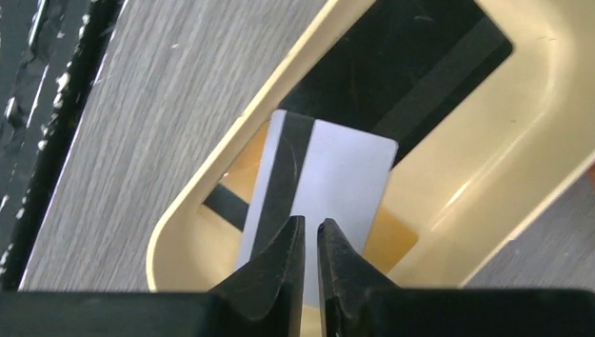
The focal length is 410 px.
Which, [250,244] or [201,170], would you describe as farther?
[250,244]

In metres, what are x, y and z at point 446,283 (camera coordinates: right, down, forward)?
(0.057, 0.044, 0.154)

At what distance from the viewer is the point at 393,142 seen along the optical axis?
0.563ft

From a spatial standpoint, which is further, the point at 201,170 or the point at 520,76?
the point at 520,76

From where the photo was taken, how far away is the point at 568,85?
156mm

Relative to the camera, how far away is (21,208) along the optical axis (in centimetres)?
19.4

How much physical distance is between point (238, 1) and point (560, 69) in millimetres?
132

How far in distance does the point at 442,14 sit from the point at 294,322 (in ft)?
0.42

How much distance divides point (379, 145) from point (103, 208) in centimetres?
12.8

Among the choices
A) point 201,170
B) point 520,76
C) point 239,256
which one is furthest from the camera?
point 239,256

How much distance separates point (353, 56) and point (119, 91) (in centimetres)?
10.0

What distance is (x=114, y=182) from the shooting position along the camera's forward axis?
189 mm

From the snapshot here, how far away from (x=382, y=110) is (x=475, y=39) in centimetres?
4.6

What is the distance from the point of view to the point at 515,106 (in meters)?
0.17

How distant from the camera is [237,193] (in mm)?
180

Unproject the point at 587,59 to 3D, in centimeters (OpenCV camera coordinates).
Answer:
(10.8, -4.0, 14.7)

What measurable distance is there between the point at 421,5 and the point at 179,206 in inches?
4.66

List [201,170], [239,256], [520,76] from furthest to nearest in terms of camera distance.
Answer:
1. [239,256]
2. [520,76]
3. [201,170]

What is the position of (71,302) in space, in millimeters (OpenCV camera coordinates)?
(-18, 11, 34)

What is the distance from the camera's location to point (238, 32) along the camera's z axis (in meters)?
0.17

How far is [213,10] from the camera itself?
0.17 meters

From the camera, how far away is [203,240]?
186 millimetres

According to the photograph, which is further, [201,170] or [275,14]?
[275,14]
